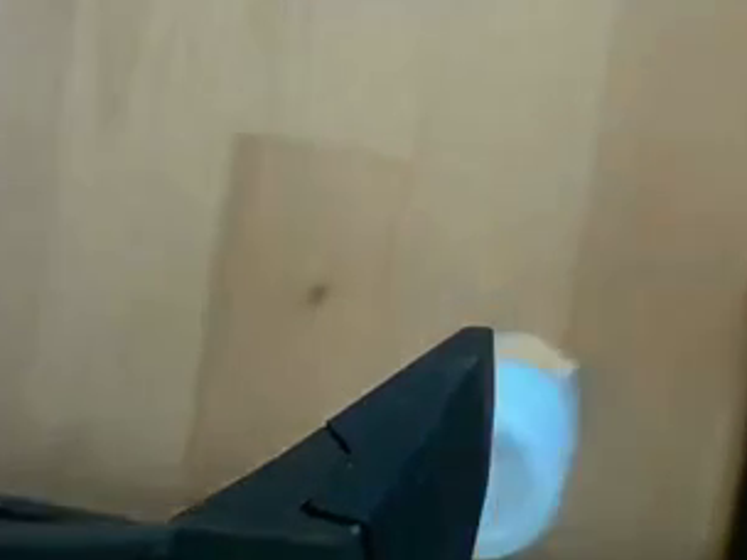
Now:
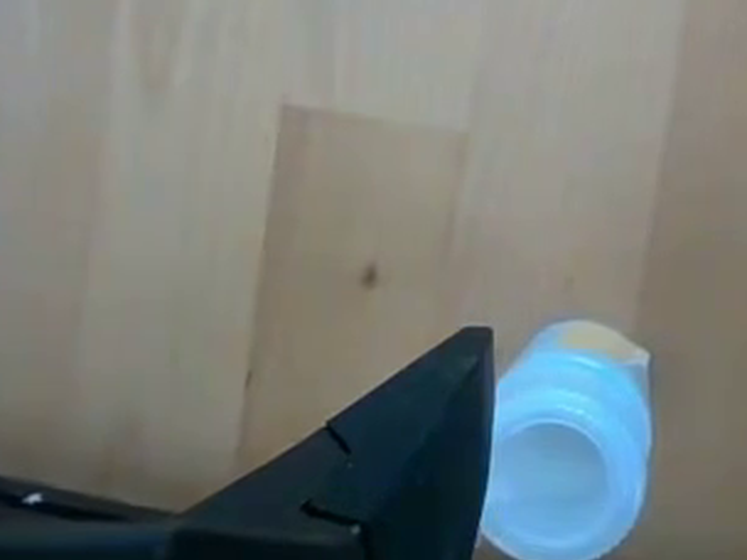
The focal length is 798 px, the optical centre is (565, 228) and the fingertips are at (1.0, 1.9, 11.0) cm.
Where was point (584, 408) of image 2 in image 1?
[512, 415]
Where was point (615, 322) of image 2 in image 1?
[545, 335]
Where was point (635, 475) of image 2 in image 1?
[553, 475]
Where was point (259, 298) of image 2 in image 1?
[209, 315]
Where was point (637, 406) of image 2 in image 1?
[561, 413]
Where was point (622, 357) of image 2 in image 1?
[550, 367]
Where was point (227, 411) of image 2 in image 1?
[176, 423]
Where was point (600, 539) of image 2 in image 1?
[516, 536]
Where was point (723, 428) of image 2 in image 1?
[646, 433]
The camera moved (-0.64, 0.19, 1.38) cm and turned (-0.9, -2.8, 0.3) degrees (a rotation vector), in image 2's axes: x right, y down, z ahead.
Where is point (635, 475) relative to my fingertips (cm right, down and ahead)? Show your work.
In image 1: (553, 475)
Lens distortion: small
Without the rotation = (553, 475) rotated by (0.9, 2.8, -0.3) degrees = (593, 461)
Parallax in x = 593 - 635 = -42 px
Pixels from centre = 593 - 565 = 28 px
Depth = (focal length × move right - pixels from centre × move ahead) / parallax = (798 × (-0.64) - 28 × 1.38) / (-42) = (-510.72 - 38.64) / (-42) = -549.36 / (-42) = 13.1 cm
Right of the camera = (x - centre x) × depth / focal length = (635 - 565) × 13.1 / 798 = 1.1 cm
Down from the camera = (y - centre y) × depth / focal length = (475 - 228) × 13.1 / 798 = 4.1 cm
Offset = (right, down, depth) - fingertips = (1.1, 4.1, 13.1) - (1.0, 1.9, 11.0) = (0.1, 2.2, 2.1) cm
Would closing now pinch that exact spot? no
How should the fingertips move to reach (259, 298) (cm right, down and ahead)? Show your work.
In image 1: (209, 315)
Lens distortion: small
Without the rotation = (209, 315) rotated by (0.9, 2.8, -0.3) degrees = (256, 302)
Parallax in y = 302 - 298 = 4 px, too small to triangulate
Depth by eye ≈ 19.9 cm
Right of the camera = (x - centre x) × depth / focal length = (259 - 565) × 19.9 / 798 = -7.6 cm
Down from the camera = (y - centre y) × depth / focal length = (298 - 228) × 19.9 / 798 = 1.7 cm
Offset = (right, down, depth) - fingertips = (-7.6, 1.7, 19.9) - (1.0, 1.9, 11.0) = (-8.6, -0.2, 8.9) cm
Would closing now pinch that exact spot? no
